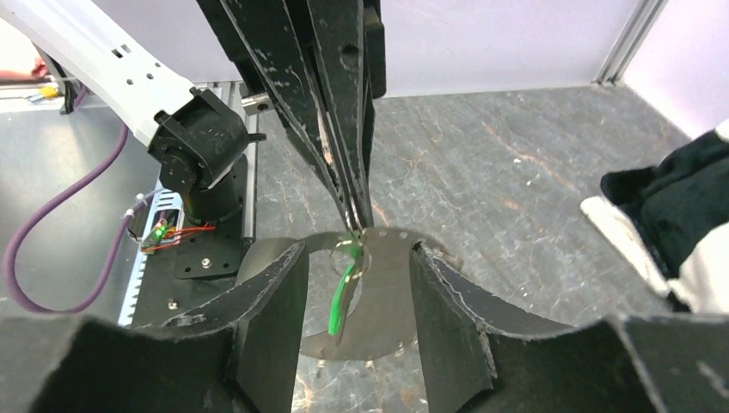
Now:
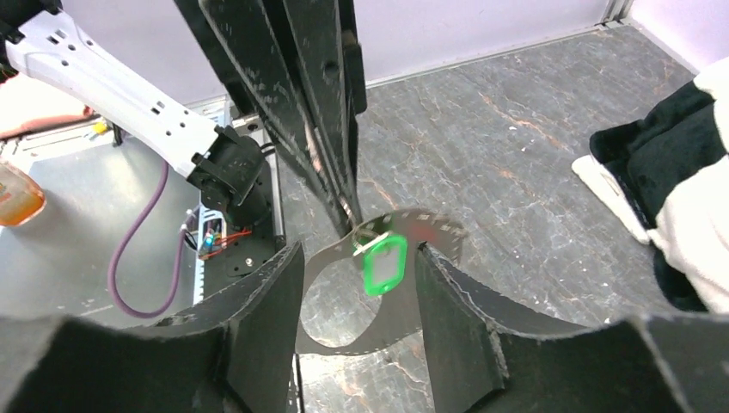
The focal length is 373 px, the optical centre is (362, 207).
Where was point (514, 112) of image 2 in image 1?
[518, 145]
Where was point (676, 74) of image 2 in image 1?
[673, 135]
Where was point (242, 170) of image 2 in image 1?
[218, 142]
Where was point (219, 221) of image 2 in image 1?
[176, 212]
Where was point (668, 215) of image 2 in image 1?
[699, 264]
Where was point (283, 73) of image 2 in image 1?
moved
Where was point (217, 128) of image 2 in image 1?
[193, 90]
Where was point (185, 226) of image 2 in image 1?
[131, 212]
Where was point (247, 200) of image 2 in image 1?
[218, 186]
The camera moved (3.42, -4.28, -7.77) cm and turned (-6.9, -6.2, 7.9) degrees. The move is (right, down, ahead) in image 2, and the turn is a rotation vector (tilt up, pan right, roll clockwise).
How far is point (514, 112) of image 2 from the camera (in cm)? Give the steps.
In image 1: (518, 145)
Lens distortion: small
With the camera's turn undone = (518, 145) rotated by (6.9, 6.2, -7.9) degrees = (560, 67)
Parallax in x = 560 − 514 = 46 px
Pixels from centre = 560 − 362 = 198 px
Depth = (focal length × move right − pixels from centre × move ahead) / parallax = (373 × 3.42 − 198 × (-7.77)) / 46 = (1275.66 − (-1538.46)) / 46 = 2814.12 / 46 = 61.2 cm
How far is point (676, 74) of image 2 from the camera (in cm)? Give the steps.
In image 1: (673, 135)
Lens distortion: small
With the camera's turn undone = (673, 135) rotated by (6.9, 6.2, -7.9) degrees = (745, 24)
Parallax in x = 745 − 676 = 69 px
Pixels from centre = 745 − 362 = 383 px
Depth = (focal length × move right − pixels from centre × move ahead) / parallax = (373 × 3.42 − 383 × (-7.77)) / 69 = (1275.66 − (-2975.91)) / 69 = 4251.57 / 69 = 61.6 cm
